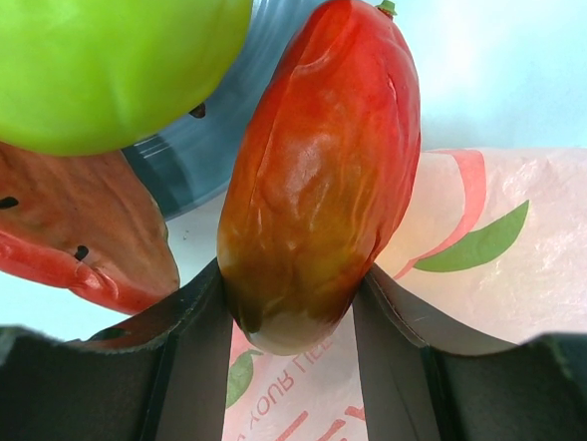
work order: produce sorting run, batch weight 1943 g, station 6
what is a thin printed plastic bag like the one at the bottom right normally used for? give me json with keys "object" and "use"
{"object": "printed plastic bag", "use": "packing or carrying items"}
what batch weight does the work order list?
the batch weight listed is 1943 g.
What's the distance from my viewpoint to the red-orange fruit near [318, 175] in m?
0.098 m
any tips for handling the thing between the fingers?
grip it lightly, since its skin is wrinkled and could split if squeezed hard.
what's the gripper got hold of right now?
it's holding a wrinkled, red-orange, pepper-like thing by its lower end.
